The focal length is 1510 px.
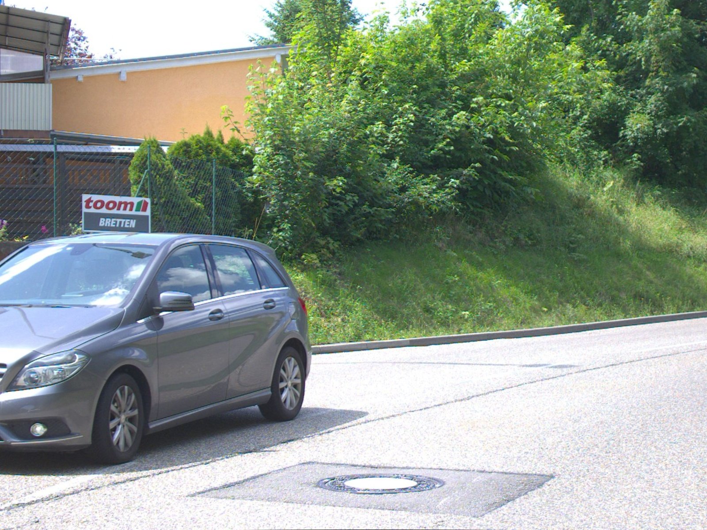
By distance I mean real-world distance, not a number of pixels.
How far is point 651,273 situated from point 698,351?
38.2ft

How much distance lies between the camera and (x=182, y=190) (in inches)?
869

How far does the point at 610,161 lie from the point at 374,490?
2654 cm

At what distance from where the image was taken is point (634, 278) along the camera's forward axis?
99.2 ft

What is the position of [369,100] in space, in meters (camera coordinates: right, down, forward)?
(0.28, -2.90, 26.75)

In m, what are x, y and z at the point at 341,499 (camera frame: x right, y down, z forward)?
(-0.07, 1.32, 8.59)

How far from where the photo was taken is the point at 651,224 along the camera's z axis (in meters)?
33.1

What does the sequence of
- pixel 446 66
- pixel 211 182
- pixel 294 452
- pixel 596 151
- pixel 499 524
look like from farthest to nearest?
pixel 596 151 → pixel 446 66 → pixel 211 182 → pixel 294 452 → pixel 499 524

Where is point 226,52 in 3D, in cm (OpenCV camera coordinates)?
(-286, -477, 3418)

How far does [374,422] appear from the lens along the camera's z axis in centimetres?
1261

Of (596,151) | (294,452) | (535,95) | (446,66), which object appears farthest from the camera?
(596,151)

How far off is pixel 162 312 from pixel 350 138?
14.5 meters

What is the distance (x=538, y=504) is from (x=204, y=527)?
78.5 inches

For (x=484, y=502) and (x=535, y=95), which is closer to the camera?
(x=484, y=502)

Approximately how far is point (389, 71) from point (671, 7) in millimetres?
8521

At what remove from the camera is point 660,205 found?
3462cm

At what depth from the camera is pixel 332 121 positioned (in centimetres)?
2497

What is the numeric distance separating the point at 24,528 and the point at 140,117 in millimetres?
26705

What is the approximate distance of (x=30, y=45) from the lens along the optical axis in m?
33.6

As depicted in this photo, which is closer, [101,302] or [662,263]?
[101,302]

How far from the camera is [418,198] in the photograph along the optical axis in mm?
25896

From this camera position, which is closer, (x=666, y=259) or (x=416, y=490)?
(x=416, y=490)

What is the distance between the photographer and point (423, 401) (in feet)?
46.0
